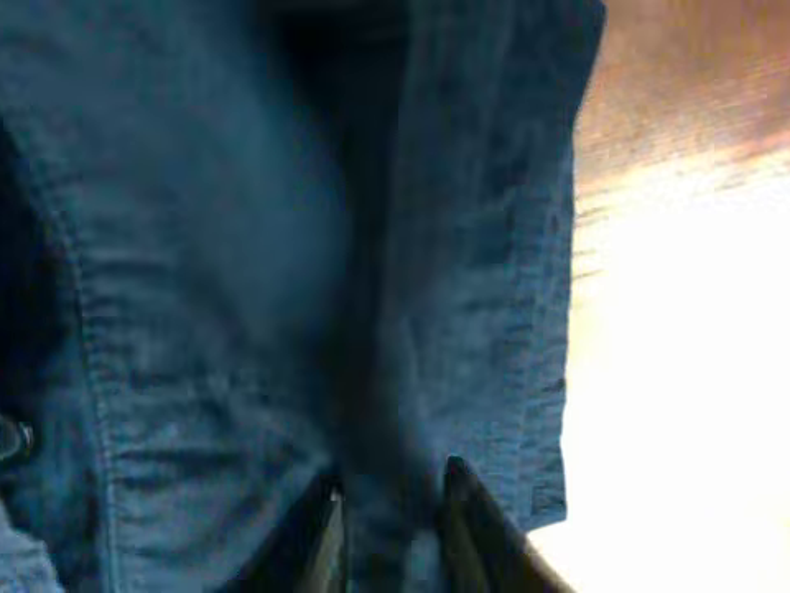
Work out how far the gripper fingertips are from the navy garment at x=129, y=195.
143 mm.

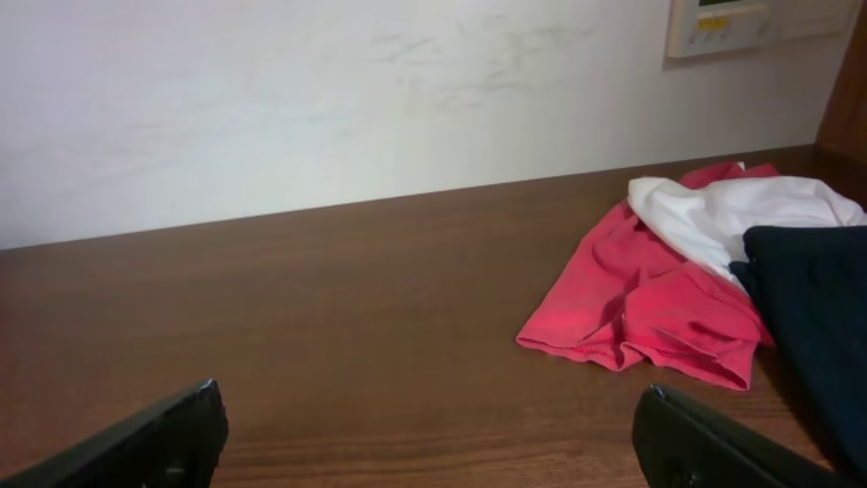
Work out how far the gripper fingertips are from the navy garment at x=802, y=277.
377 mm.

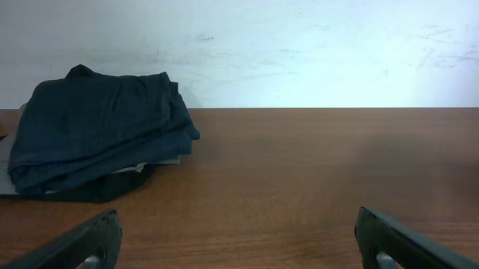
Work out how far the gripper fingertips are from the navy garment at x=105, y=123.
374 mm.

